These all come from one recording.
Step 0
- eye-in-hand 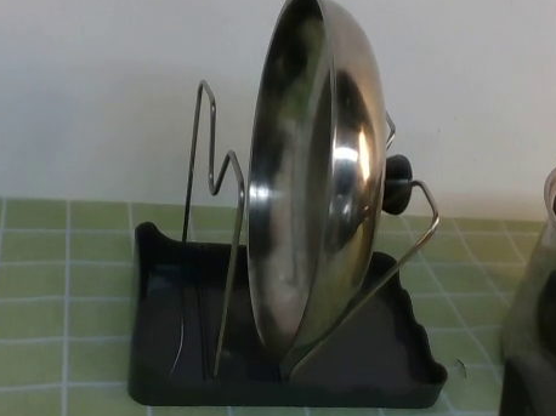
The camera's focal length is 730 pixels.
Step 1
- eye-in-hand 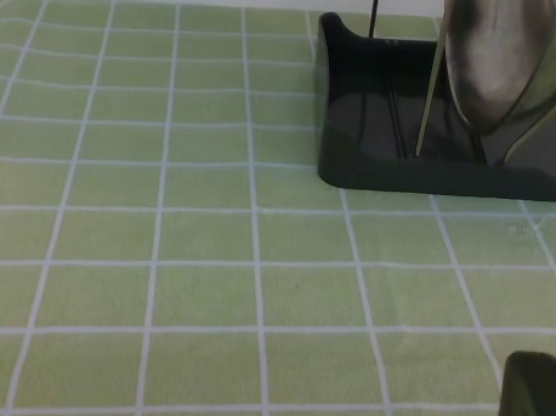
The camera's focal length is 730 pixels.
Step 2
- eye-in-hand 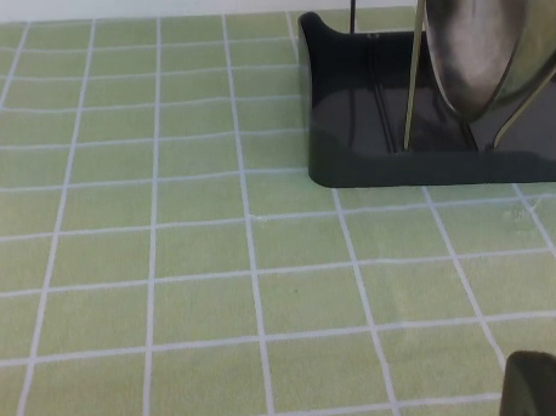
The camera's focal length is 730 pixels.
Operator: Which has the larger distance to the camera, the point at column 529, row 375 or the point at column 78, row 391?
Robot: the point at column 78, row 391
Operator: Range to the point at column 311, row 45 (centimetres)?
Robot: ~53.5 cm
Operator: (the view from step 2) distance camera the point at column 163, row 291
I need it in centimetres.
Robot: ~36.0 cm
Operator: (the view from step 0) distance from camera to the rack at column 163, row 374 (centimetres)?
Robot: ~45.4 cm
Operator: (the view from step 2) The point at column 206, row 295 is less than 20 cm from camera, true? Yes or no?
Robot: no
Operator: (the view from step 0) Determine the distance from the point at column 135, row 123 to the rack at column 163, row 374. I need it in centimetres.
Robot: ~24.4 cm
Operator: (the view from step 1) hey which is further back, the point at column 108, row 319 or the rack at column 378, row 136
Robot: the rack at column 378, row 136
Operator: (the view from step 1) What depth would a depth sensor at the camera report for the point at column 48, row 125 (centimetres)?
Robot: ~45.6 cm
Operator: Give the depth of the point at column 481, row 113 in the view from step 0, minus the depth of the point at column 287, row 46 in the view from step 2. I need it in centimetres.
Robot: 10.2 cm
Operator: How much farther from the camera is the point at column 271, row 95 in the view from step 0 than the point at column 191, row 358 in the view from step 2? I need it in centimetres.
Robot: 19.3 cm
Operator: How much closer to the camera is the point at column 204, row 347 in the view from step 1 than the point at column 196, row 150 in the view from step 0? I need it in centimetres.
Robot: 31.8 cm
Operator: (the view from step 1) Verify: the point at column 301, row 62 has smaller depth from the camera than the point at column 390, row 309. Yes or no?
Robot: no
